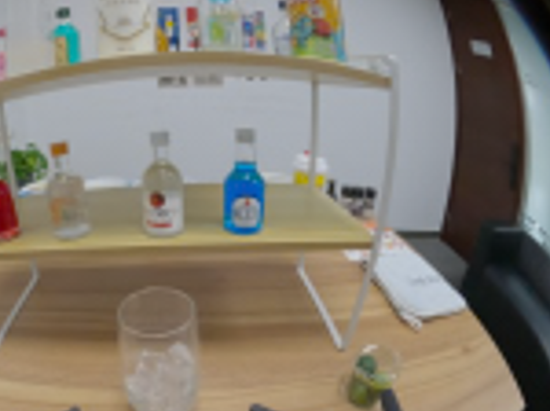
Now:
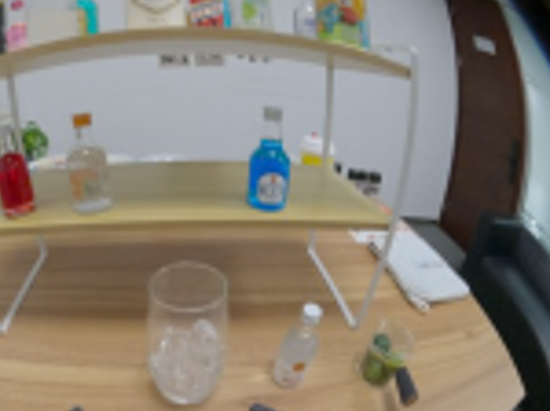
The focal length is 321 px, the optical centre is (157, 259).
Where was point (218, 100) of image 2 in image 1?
[216, 120]
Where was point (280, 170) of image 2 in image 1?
[254, 193]
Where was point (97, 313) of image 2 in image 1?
[83, 335]
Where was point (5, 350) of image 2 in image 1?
out of view
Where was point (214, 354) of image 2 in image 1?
[186, 377]
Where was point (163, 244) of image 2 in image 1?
[152, 266]
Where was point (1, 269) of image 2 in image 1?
out of view
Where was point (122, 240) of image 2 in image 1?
[113, 263]
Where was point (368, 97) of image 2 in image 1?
[366, 111]
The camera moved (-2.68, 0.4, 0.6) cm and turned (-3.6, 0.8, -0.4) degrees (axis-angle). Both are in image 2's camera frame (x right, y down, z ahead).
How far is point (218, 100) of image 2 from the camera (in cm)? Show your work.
In image 1: (216, 120)
Lens distortion: too large to triangulate
Depth ≈ 184.1 cm
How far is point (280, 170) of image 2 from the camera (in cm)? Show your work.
In image 1: (254, 193)
Lens distortion: too large to triangulate
Depth ≈ 27.2 cm
